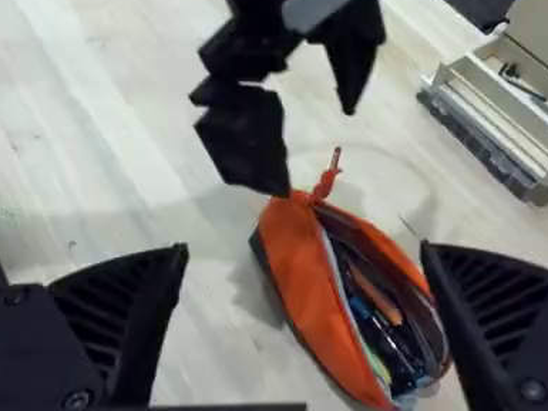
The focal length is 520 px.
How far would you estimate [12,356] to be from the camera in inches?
4.76

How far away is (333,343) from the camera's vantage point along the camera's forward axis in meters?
0.447

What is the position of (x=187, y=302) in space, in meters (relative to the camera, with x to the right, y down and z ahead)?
(-0.085, 0.095, 0.518)

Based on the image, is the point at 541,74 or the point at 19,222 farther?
the point at 541,74

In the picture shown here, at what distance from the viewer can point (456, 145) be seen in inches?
25.01

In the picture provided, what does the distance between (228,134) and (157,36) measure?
46.5 centimetres

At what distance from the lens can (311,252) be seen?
468 millimetres

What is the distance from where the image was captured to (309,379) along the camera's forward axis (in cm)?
48.3

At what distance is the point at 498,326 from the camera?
0.412ft

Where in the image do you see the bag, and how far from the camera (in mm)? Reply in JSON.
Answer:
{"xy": [322, 276], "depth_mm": 458}

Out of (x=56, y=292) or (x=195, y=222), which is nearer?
(x=56, y=292)

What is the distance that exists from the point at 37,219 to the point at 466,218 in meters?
0.466

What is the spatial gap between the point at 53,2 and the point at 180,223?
40.7cm

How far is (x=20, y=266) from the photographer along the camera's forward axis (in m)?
0.531

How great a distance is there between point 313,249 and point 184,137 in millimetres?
245

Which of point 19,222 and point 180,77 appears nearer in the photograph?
point 19,222

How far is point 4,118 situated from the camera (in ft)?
2.060

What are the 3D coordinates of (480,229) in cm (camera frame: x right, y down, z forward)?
(23.2, 2.7, 57.4)
